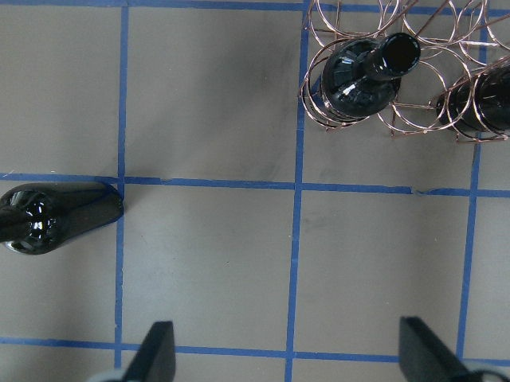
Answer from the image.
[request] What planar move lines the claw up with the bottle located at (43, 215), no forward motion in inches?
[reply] left: 8.5 inches and up: 0.7 inches
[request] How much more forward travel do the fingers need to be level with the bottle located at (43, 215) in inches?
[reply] about 7.6 inches
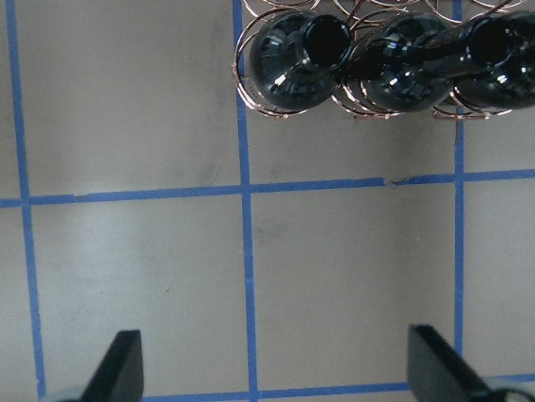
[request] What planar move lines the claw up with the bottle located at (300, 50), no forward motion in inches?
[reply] right: 0.8 inches and up: 4.6 inches
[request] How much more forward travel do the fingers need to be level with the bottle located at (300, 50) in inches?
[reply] about 3.0 inches
